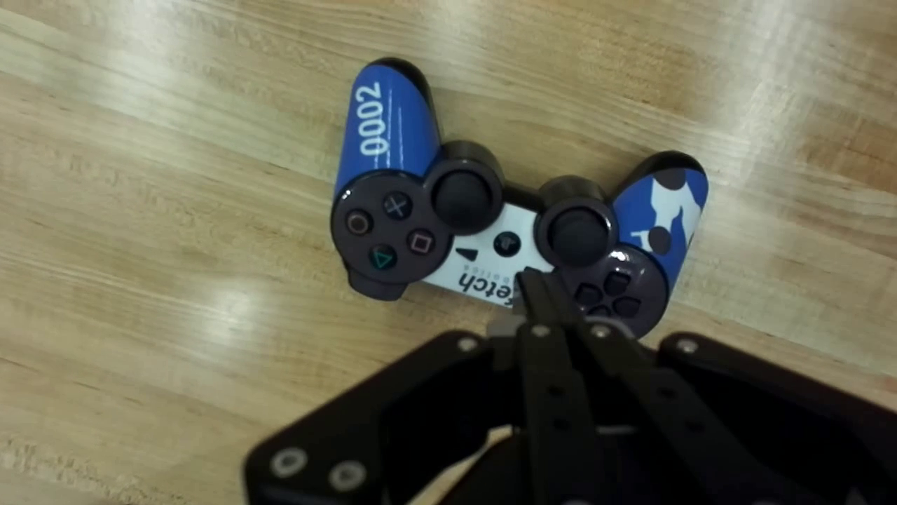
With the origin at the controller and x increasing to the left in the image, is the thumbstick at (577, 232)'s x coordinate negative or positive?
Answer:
Negative.
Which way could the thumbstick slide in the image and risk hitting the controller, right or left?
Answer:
Left.
